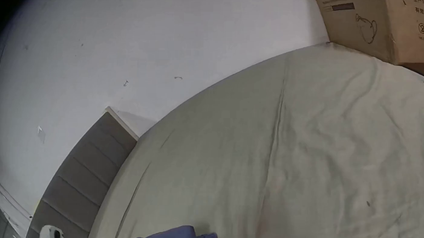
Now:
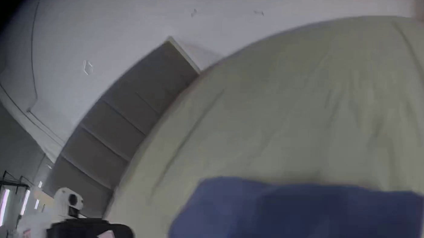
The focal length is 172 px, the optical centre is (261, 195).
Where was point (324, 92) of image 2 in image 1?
[200, 164]
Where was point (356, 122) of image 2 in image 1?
[210, 185]
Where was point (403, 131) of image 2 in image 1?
[235, 183]
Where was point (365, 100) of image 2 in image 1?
[220, 164]
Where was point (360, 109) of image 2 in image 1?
[215, 174]
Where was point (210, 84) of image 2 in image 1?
[142, 157]
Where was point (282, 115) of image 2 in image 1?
[176, 188]
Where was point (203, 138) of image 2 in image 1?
[137, 209]
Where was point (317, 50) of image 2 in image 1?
[209, 119]
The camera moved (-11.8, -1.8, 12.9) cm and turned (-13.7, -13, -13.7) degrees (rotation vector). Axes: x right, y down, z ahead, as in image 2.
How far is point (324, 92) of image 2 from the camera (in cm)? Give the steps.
Same point in image 1: (200, 164)
Lens distortion: too large to triangulate
Depth by eye ≈ 21.6 cm
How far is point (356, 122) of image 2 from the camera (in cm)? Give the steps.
Same point in image 1: (210, 185)
Lens distortion: too large to triangulate
Depth by eye ≈ 16.7 cm
